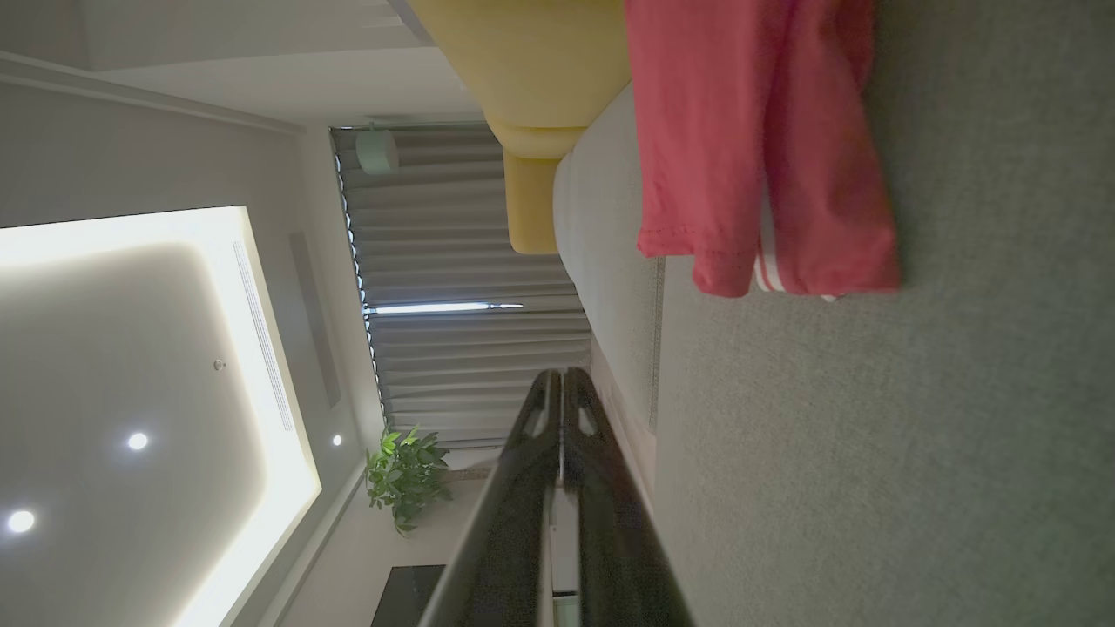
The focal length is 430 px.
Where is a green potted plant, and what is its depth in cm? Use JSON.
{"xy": [404, 471], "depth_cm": 334.4}
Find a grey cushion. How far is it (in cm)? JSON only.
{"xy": [884, 495], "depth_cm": 14.1}
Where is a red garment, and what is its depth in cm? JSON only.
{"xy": [749, 66], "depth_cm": 13.2}
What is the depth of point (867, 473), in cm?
14.8
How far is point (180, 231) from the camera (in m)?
2.31
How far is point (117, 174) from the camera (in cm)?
183.6
